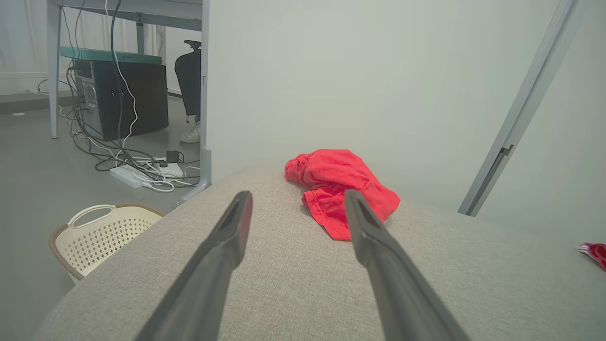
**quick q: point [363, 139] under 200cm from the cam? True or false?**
True.

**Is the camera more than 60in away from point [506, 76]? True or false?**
False.

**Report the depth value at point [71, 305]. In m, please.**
That's 0.193m.

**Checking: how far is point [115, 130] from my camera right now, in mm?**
Roughly 1466mm from the viewpoint.

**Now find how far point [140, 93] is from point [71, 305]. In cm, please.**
Just about 182.4cm.

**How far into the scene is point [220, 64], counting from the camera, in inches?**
31.9in or so.

